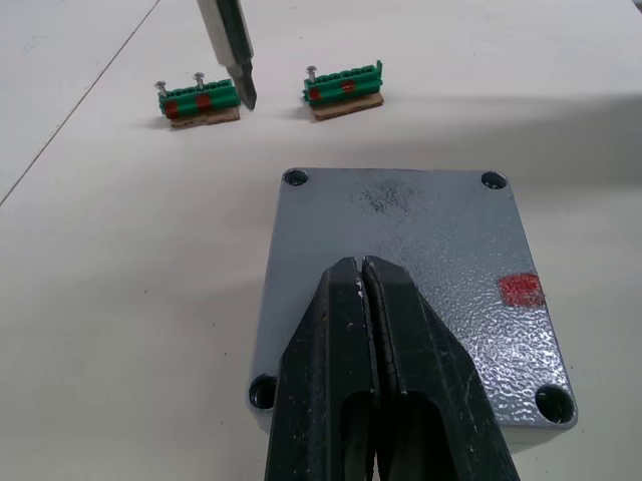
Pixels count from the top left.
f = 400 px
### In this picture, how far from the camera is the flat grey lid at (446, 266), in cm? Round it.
11 centimetres

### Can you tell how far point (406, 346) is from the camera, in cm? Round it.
6 centimetres

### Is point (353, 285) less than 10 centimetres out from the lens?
yes

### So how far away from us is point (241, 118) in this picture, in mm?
245 millimetres

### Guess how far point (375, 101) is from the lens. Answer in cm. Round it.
25 centimetres

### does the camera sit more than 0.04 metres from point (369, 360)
yes

